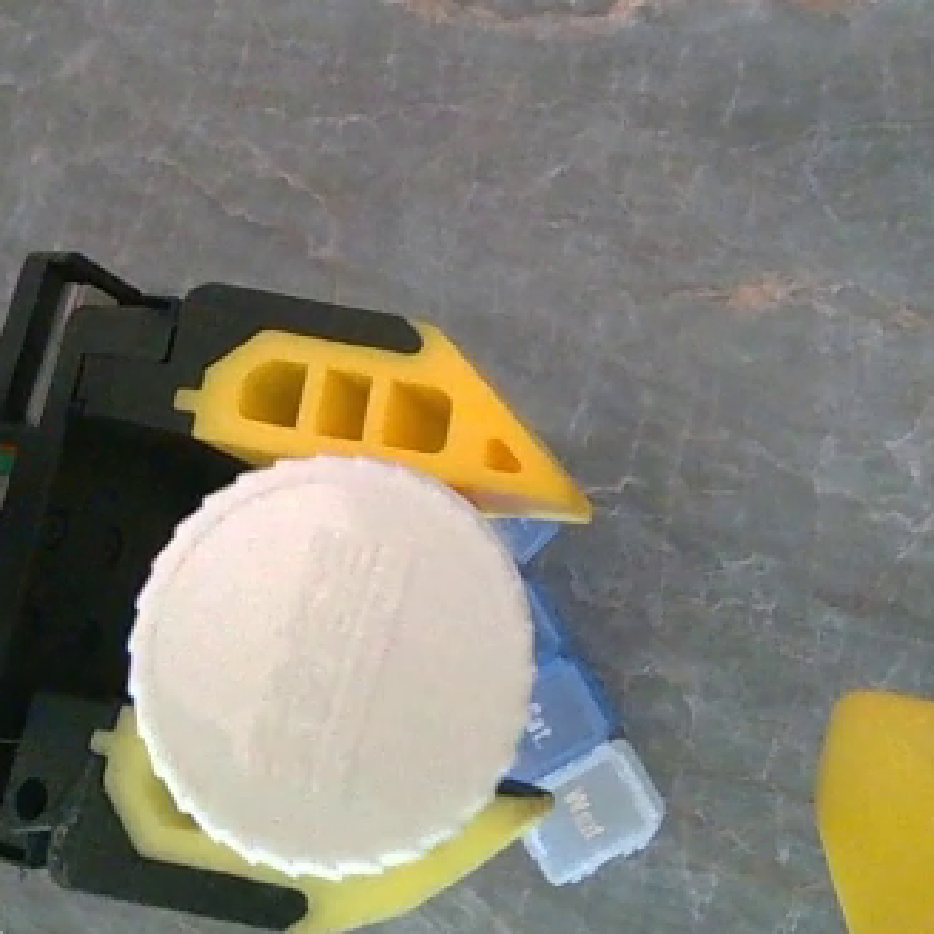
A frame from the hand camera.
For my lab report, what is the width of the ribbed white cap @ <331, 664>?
40 mm
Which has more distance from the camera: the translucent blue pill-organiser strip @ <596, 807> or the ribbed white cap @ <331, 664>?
The translucent blue pill-organiser strip
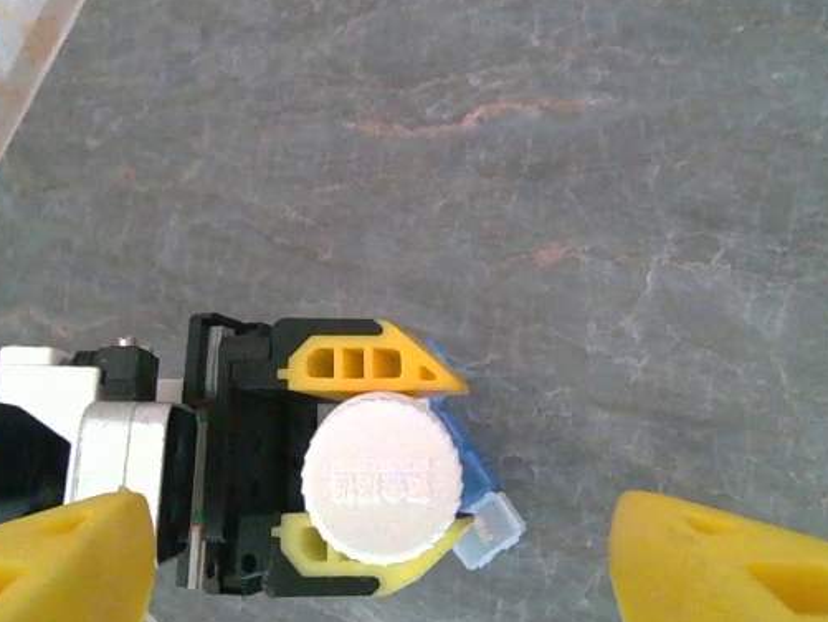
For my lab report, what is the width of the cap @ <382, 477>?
40 mm
